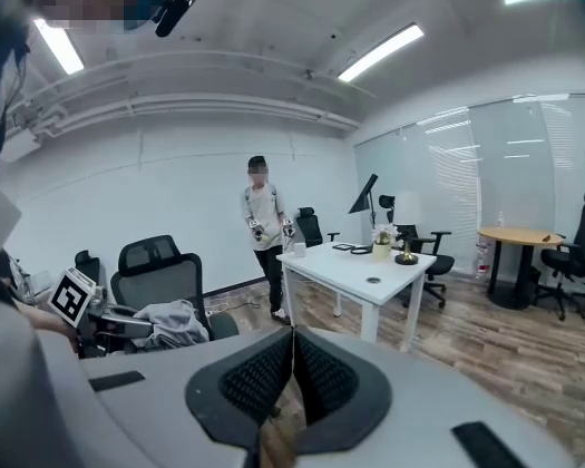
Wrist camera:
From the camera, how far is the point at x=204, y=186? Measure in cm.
234
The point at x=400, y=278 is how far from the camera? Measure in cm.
64
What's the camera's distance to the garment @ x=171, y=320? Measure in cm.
24
